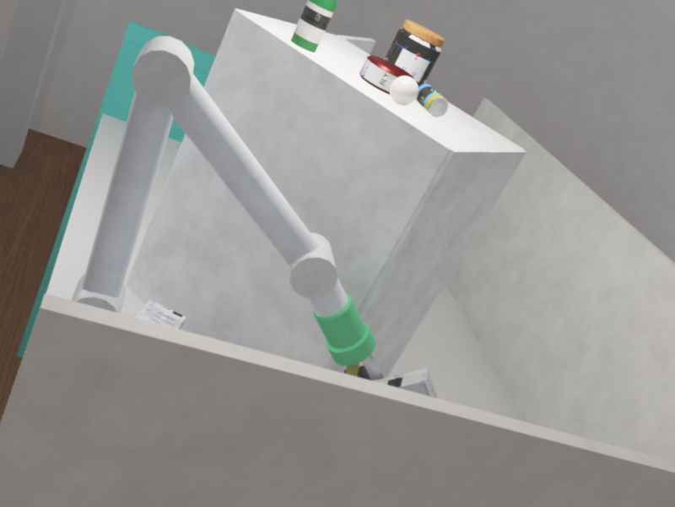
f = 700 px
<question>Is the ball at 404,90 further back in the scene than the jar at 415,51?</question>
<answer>No.</answer>
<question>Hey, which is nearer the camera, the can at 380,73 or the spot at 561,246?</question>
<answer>The can at 380,73.</answer>
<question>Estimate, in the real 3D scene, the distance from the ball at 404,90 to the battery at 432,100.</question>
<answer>Roughly 0.075 metres.</answer>
